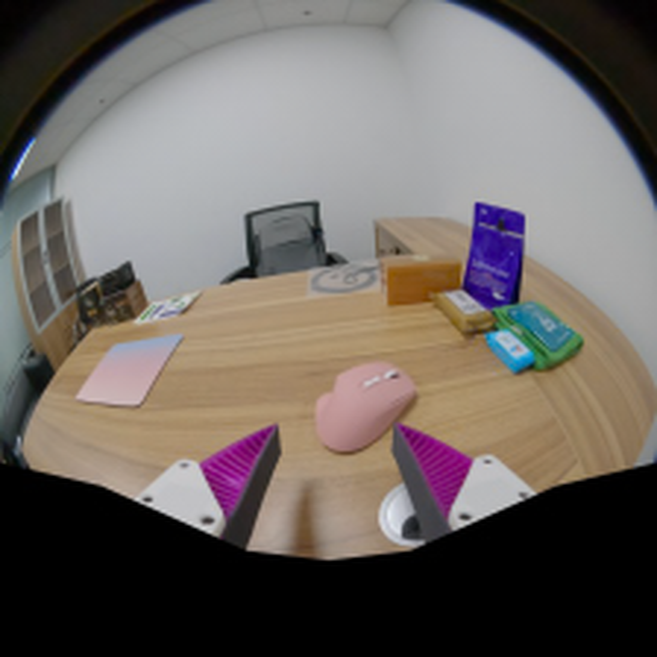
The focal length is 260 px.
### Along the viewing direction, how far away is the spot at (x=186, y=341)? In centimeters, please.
45.6 centimeters

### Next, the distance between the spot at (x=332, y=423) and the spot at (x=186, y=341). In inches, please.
14.5 inches

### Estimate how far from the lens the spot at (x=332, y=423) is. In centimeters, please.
23.6 centimeters

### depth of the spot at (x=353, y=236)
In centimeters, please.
170.2 centimeters

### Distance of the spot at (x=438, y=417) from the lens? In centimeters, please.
24.8 centimeters

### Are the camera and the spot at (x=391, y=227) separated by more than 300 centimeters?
no

